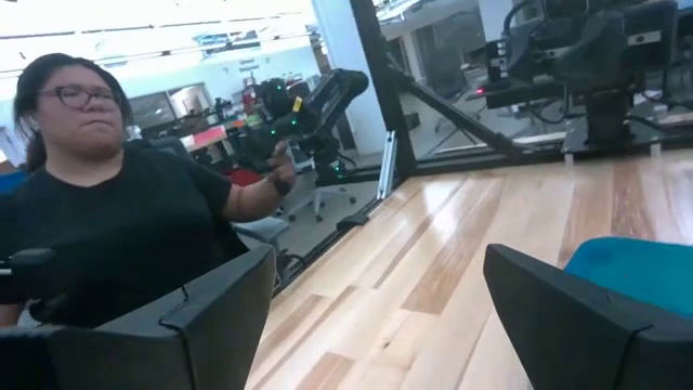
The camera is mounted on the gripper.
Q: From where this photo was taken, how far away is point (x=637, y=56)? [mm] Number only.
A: 351
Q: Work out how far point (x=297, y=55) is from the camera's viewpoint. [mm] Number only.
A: 3433
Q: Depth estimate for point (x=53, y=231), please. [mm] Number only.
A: 513
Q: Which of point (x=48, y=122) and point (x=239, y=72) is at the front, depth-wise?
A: point (x=48, y=122)
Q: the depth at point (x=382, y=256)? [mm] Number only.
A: 486
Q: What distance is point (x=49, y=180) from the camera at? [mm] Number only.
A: 542
